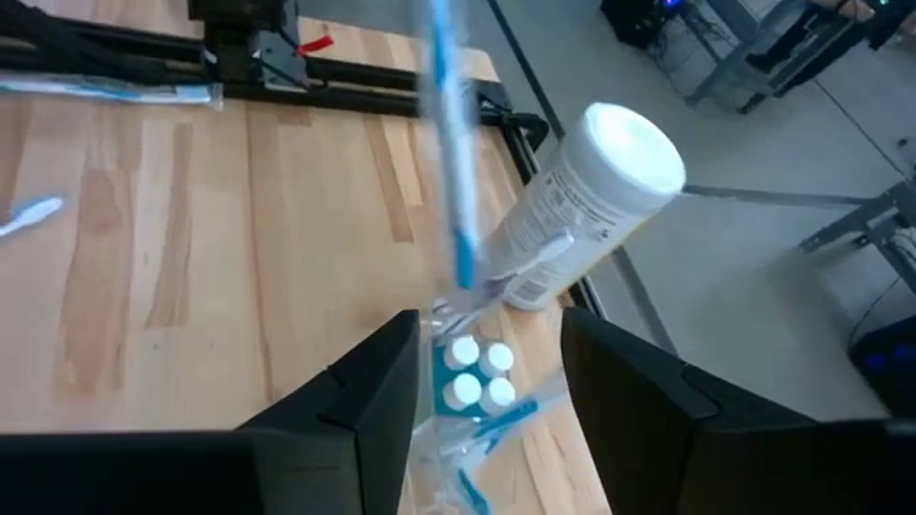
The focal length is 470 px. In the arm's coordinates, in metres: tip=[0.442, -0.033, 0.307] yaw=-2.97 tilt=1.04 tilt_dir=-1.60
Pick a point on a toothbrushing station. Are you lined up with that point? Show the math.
Toothbrushing station: at (461, 385)
Going straight down, the gripper lands: below the picture
Offset right in the picture ≈ 0.070 m
Offset up in the picture ≈ 0.079 m
Picture right, in the arm's axes = (cos(yaw), sin(yaw)) = (cos(-2.97), sin(-2.97)) = (-0.985, -0.171)
Picture up, in the arm's axes = (-sin(yaw), cos(yaw)) = (0.171, -0.985)
Move = offset right × picture right + offset up × picture up = 0.070 × (-0.985, -0.171) + 0.079 × (0.171, -0.985) = (-0.055, -0.090) m
Target = tip + move = (0.442, -0.033) + (-0.055, -0.090) = (0.387, -0.123) m
Distance to move = √((-0.055)² + (-0.090)²) = 0.105 m
Lined up (within 0.02 m)? 0.105 ≥ 0.02, so no
